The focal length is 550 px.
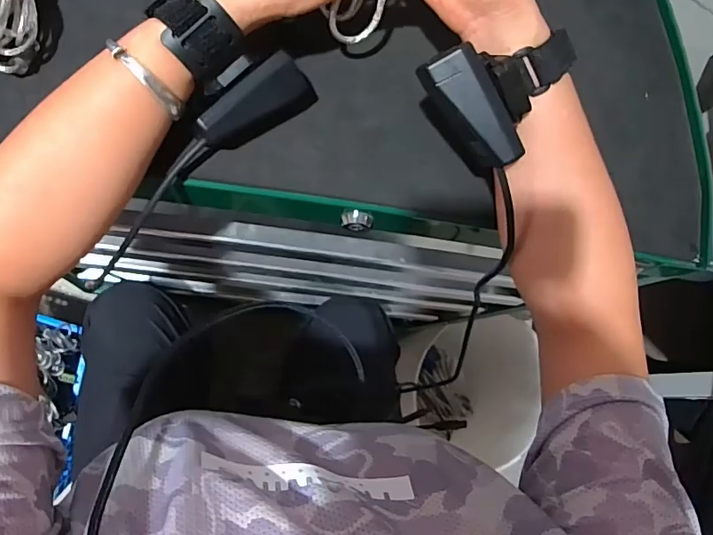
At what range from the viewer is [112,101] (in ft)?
0.814

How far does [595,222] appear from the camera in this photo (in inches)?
12.41

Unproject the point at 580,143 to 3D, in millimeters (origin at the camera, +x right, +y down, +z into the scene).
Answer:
(139, -73, 308)

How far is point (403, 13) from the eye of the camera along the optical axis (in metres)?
0.384

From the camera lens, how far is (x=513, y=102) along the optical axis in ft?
0.934

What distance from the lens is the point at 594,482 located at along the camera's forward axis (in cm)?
27.5

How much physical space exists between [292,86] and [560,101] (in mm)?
161

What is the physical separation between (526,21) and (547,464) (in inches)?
10.23

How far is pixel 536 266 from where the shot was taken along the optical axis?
34.2cm

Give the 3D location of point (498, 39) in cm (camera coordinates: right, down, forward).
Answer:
(8.7, -12.9, 28.8)

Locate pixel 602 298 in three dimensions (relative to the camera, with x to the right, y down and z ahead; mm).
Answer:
(160, 20, 325)

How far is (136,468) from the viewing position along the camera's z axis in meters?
0.263

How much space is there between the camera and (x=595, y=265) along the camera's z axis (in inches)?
12.70

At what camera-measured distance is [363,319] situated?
2.432 ft

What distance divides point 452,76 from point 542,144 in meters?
0.073
